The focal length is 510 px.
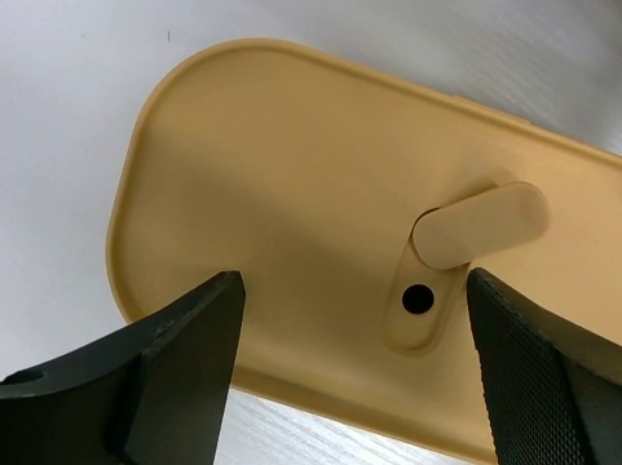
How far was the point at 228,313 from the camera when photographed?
0.443 ft

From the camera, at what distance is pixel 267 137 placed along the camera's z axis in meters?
0.14

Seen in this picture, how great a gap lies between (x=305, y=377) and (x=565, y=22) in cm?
15.3

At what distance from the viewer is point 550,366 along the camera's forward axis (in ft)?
0.27

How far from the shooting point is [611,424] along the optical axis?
0.207ft

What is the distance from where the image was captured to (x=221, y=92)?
0.14 meters

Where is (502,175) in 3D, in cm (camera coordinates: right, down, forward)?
(5.5, -1.6, 14.1)

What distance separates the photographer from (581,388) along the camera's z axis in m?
0.07

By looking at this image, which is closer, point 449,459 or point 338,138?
point 338,138

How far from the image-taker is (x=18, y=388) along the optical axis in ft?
0.22

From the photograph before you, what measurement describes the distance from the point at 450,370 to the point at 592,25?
13.2 cm

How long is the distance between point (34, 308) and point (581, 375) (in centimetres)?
20.0

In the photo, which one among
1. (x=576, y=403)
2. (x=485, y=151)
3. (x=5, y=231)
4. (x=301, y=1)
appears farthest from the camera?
(x=5, y=231)

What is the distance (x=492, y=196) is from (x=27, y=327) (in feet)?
0.60

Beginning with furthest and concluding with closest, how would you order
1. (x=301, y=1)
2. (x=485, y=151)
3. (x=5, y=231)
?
1. (x=5, y=231)
2. (x=301, y=1)
3. (x=485, y=151)

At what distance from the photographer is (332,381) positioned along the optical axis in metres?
0.16

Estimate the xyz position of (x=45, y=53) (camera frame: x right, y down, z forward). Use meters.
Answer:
(-0.096, -0.065, 0.187)

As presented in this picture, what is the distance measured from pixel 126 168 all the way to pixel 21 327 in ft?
0.34

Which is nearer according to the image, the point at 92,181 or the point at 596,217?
the point at 596,217

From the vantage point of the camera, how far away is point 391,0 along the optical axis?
17.5cm

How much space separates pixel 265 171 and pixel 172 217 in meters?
0.03

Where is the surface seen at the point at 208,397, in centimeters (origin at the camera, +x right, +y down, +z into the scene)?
(-2.3, 3.8, 12.0)

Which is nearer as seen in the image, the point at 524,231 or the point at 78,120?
the point at 524,231
